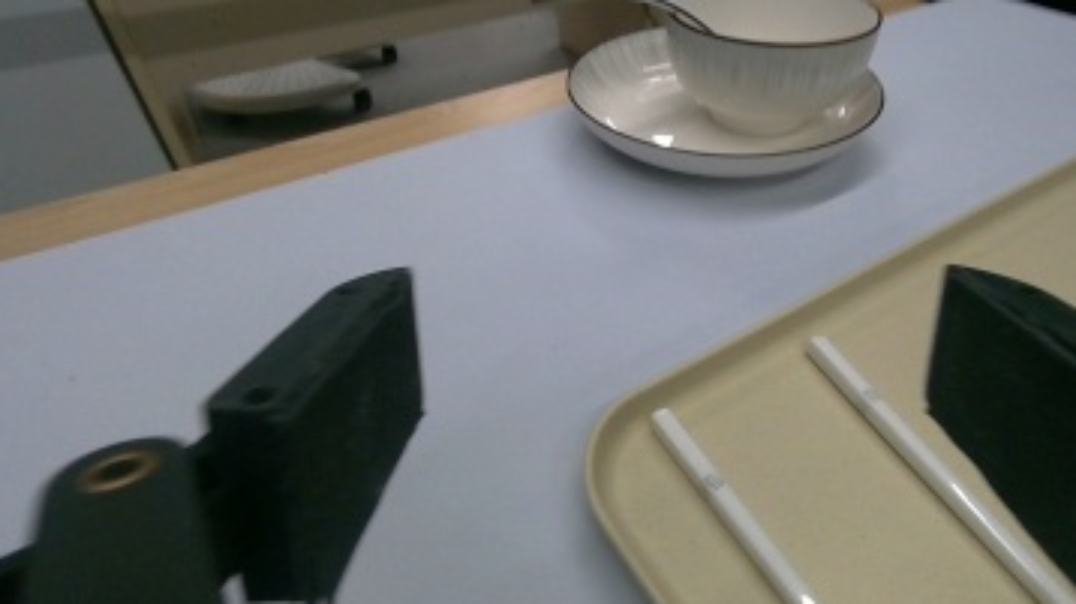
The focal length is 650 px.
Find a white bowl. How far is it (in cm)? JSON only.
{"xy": [779, 61], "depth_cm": 31.3}
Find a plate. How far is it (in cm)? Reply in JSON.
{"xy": [638, 106], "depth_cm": 40.2}
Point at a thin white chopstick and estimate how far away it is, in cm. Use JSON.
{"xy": [855, 383], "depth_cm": 23.0}
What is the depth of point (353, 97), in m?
1.810
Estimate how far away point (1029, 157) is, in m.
0.365
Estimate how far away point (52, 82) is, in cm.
105.8
